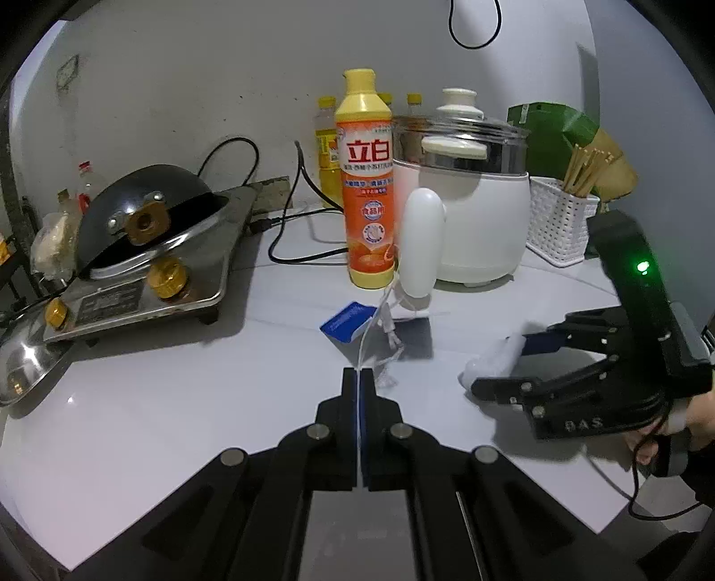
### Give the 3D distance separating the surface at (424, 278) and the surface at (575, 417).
17.4 cm

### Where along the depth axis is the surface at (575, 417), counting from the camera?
9.7 cm

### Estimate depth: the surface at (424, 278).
24.3 cm

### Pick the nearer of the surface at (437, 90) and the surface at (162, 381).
the surface at (162, 381)

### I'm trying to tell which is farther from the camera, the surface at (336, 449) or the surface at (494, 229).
the surface at (494, 229)

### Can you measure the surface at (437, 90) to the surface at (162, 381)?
74.0 cm

